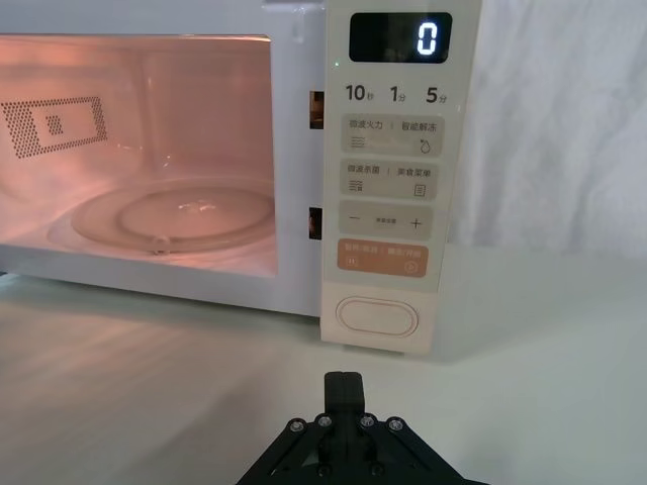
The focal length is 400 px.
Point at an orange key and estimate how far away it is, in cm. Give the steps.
Position in the image: (382, 258)
Edge pixels: (338, 253), (426, 262)
Apparent span = sqrt((426 - 338)**2 + (262 - 253)**2) = 88 px
Real span ~ 5.7 cm
Depth = focal length * real span / apparent span = 400 * 5.7 / 88 = 25.9 cm
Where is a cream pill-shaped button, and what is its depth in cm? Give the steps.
Position in the image: (376, 316)
Edge pixels: (335, 311), (418, 321)
Apparent span = sqrt((418 - 335)**2 + (321 - 311)**2) = 84 px
Real span ~ 5.7 cm
Depth = focal length * real span / apparent span = 400 * 5.7 / 84 = 27.1 cm
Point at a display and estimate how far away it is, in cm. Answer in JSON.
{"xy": [398, 39], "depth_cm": 20.6}
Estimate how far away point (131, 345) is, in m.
0.306
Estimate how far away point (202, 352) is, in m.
0.301
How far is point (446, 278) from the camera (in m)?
0.418
